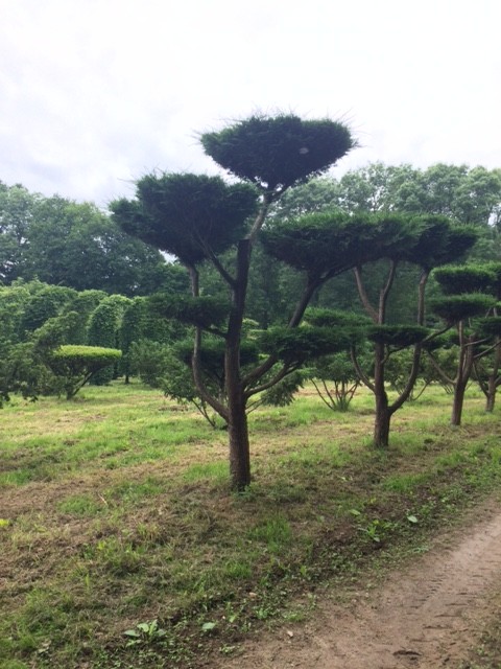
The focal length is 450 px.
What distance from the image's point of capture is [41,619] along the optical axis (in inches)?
101

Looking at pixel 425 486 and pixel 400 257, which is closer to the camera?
pixel 425 486

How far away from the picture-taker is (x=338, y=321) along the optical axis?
5.50 m

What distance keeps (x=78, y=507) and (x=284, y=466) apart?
2.41 metres

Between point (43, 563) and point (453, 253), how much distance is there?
21.3 ft

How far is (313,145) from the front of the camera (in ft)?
14.4

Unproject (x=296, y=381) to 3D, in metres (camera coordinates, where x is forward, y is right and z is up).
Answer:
(9.08, 0.93, -0.93)

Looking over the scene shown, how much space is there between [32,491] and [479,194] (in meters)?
25.9

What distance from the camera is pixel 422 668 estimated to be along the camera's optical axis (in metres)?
2.20

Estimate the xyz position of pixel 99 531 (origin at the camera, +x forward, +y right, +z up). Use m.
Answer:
(3.63, -1.21, -1.58)

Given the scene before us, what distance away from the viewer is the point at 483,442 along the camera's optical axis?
705cm

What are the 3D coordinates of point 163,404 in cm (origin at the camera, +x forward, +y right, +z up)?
(1130, -218, -174)

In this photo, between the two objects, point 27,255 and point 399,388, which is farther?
point 27,255

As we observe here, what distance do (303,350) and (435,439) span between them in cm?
416

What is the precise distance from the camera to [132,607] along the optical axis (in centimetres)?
268

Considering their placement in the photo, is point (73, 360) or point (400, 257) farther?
point (73, 360)

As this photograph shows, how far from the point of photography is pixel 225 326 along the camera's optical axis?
16.3 feet

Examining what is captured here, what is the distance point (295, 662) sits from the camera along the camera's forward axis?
2.25 m

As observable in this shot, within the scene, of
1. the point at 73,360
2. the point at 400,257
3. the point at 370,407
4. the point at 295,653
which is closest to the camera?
the point at 295,653

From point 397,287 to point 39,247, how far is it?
23.2m

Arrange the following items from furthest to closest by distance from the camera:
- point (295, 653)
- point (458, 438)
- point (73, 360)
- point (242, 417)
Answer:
point (73, 360) → point (458, 438) → point (242, 417) → point (295, 653)

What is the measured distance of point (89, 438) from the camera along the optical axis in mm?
7250

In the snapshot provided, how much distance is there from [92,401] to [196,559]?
960 cm
